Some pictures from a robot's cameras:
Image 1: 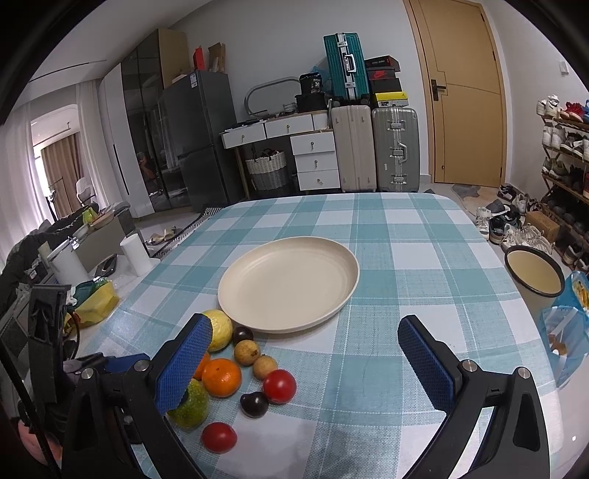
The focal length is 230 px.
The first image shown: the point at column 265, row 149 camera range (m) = 2.4
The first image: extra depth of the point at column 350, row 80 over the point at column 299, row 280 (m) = 1.2
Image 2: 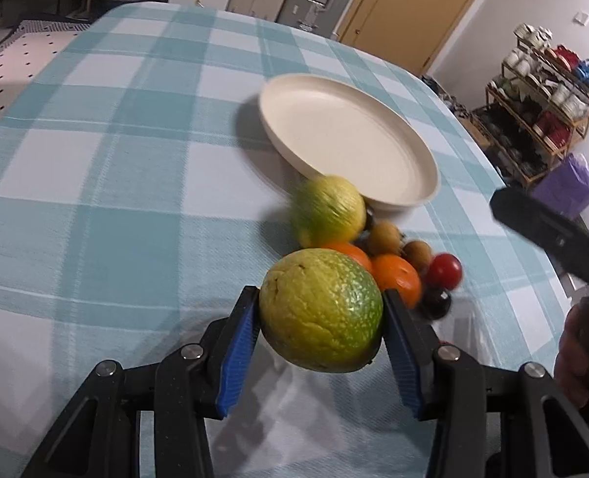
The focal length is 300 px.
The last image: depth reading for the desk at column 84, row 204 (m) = 0.2
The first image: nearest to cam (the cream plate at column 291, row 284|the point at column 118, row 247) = cream plate at column 291, row 284
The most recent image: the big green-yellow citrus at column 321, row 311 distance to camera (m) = 0.1
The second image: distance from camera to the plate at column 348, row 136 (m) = 0.4
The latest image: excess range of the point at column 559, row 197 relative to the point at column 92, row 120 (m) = 1.1
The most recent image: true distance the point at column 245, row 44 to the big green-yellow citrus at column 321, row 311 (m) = 0.5
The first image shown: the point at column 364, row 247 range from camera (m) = 0.4
